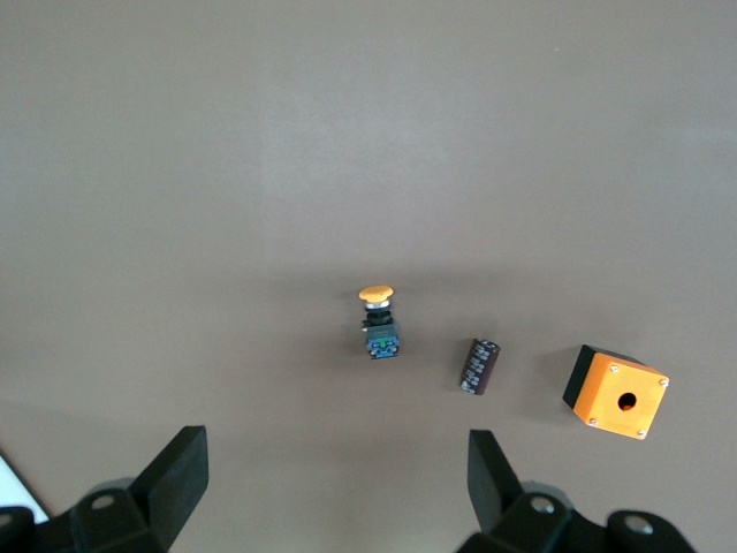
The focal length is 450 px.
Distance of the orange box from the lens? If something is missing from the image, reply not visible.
48.8 cm
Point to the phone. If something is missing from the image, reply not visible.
not visible
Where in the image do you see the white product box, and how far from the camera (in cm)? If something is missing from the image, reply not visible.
not visible
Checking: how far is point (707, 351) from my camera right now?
54.5 cm
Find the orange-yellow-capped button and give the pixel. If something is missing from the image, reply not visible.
(377, 317)
